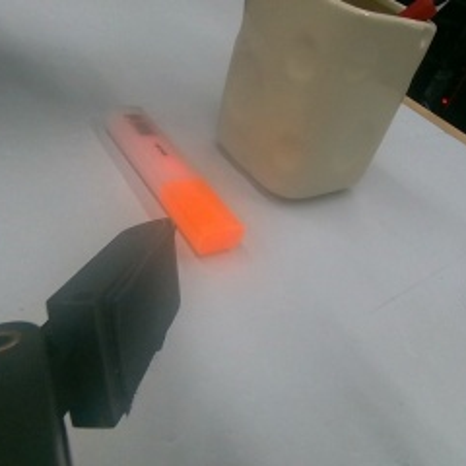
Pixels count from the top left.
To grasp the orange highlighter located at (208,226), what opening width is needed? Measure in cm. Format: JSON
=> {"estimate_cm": 2.2}
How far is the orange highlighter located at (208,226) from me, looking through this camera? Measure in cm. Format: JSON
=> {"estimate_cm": 18.7}
